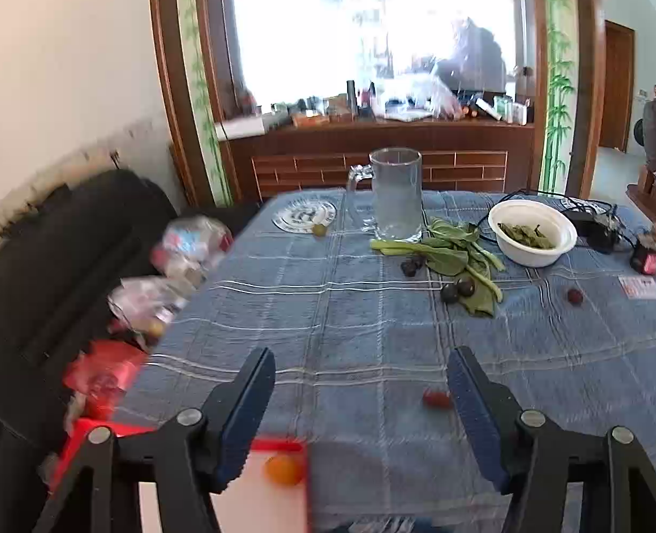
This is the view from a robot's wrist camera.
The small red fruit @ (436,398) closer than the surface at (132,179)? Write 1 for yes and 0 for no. 1
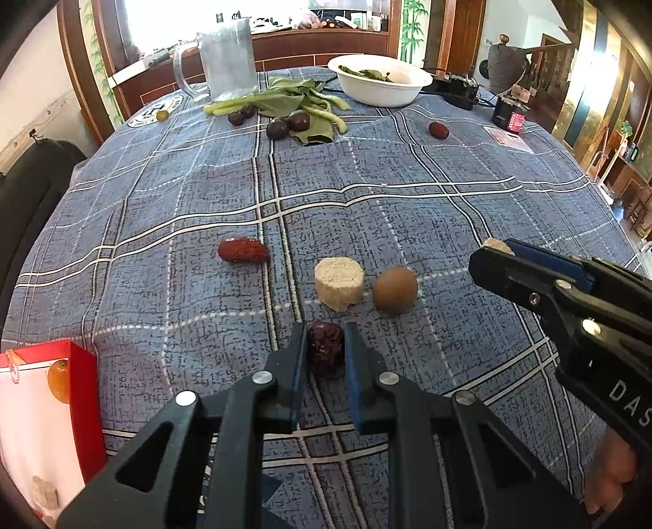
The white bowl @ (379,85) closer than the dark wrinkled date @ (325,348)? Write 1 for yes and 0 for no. 0
